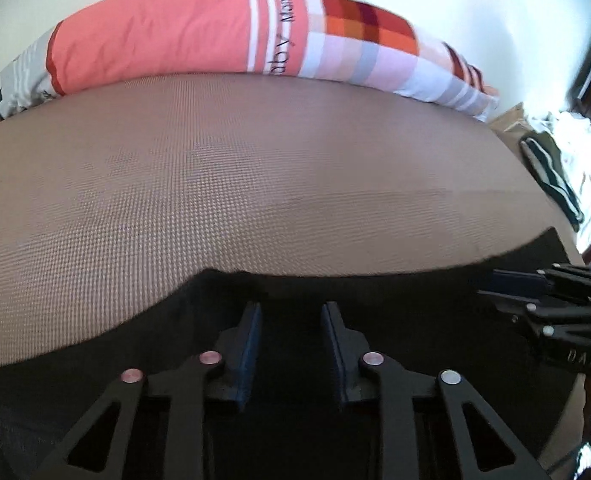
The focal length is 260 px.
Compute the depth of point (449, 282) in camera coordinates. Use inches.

6 inches

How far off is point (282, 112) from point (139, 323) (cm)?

24 centimetres

